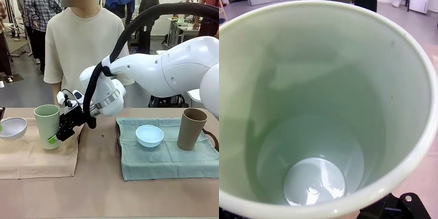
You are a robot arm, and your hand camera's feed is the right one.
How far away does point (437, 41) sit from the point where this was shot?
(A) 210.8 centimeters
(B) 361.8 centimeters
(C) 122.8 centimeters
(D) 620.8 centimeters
(A)

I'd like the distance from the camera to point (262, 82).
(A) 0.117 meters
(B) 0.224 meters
(A)

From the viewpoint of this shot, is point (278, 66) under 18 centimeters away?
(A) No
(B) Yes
(B)

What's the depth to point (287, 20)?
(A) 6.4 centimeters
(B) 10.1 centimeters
(B)

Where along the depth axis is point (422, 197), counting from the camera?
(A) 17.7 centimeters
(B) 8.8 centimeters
(A)

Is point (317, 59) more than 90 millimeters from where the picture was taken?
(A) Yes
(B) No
(A)

